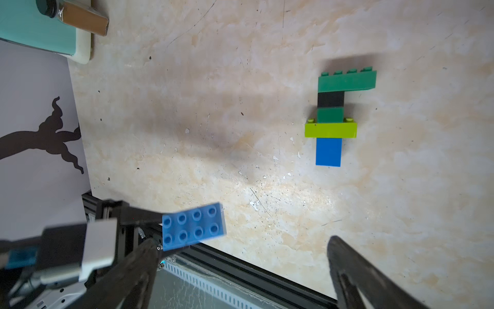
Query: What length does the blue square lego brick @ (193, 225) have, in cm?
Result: around 6.7 cm
